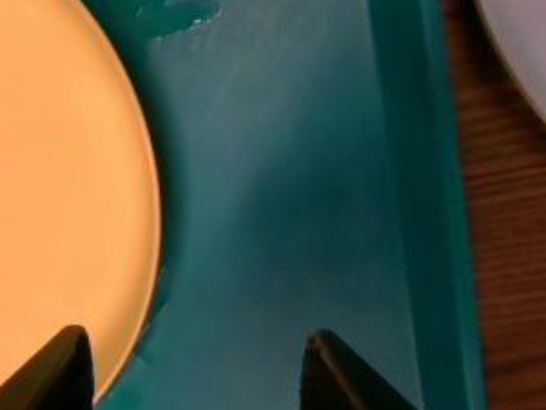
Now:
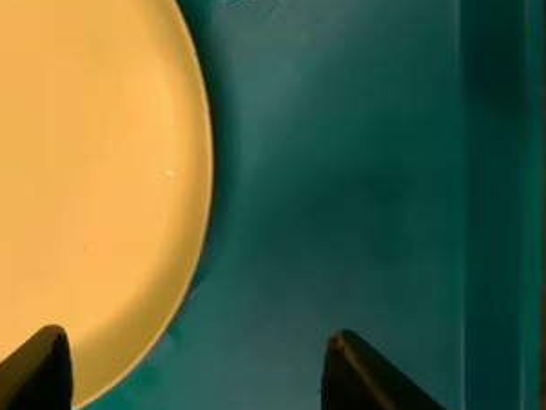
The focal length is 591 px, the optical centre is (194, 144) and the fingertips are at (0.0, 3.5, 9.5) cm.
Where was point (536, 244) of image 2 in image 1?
[462, 233]
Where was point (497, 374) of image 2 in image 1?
[446, 362]
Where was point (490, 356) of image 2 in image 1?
[438, 346]
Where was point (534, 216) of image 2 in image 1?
[456, 208]
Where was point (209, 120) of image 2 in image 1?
[151, 148]
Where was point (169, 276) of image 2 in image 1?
[131, 300]
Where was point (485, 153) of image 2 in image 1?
[409, 154]
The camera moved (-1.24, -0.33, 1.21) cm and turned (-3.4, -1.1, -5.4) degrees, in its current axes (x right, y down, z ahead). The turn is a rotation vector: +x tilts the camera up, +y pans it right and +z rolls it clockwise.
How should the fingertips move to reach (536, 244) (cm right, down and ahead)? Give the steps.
Match in image 1: (462, 233)
Lens distortion: small
Without the rotation = (462, 233) rotated by (3.4, 1.1, 5.4) degrees = (465, 223)
Shift in x = 465 − 536 = -71 px
Pixels from centre = 465 − 194 = 271 px
Depth = (focal length × move right − pixels from centre × move ahead) / shift = (591 × (-1.24) − 271 × 1.21) / (-71) = (-732.84 − 327.91) / (-71) = -1060.75 / (-71) = 14.9 cm
Right of the camera = (x − centre x) × depth / focal length = (536 − 194) × 14.9 / 591 = 8.6 cm
Down from the camera = (y − centre y) × depth / focal length = (244 − 144) × 14.9 / 591 = 2.5 cm
Offset = (right, down, depth) − fingertips = (8.6, 2.5, 14.9) − (0.0, 3.5, 9.5) = (8.6, -1.0, 5.4) cm
Between the fingers? no
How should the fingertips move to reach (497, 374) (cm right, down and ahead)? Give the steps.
Match in image 1: (446, 362)
Lens distortion: small
Without the rotation = (446, 362) rotated by (3.4, 1.1, 5.4) degrees = (434, 347)
Shift in x = 434 − 497 = -63 px
Pixels from centre = 434 − 194 = 240 px
Depth = (focal length × move right − pixels from centre × move ahead) / shift = (591 × (-1.24) − 240 × 1.21) / (-63) = (-732.84 − 290.4) / (-63) = -1023.24 / (-63) = 16.2 cm
Right of the camera = (x − centre x) × depth / focal length = (497 − 194) × 16.2 / 591 = 8.3 cm
Down from the camera = (y − centre y) × depth / focal length = (374 − 144) × 16.2 / 591 = 6.3 cm
Offset = (right, down, depth) − fingertips = (8.3, 6.3, 16.2) − (0.0, 3.5, 9.5) = (8.3, 2.8, 6.7) cm
Between the fingers? no
